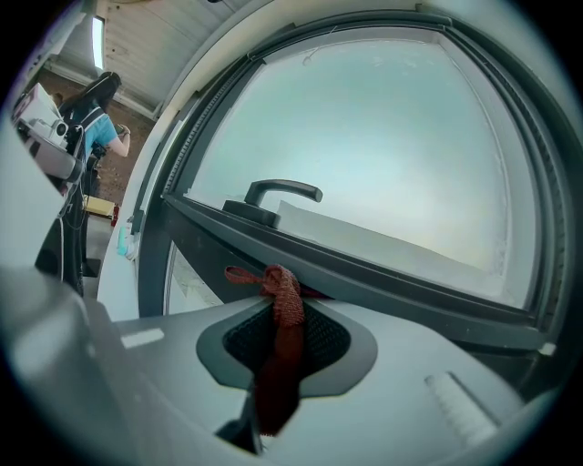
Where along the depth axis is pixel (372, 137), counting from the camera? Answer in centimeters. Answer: 16.7 centimeters
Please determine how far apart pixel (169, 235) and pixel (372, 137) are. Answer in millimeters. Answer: 471 millimeters
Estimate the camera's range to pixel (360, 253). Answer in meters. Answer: 0.153 meters
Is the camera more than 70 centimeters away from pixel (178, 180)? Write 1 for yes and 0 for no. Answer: 0
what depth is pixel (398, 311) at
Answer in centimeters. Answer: 6.9 centimeters
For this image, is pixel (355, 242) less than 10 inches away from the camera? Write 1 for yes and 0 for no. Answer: 1
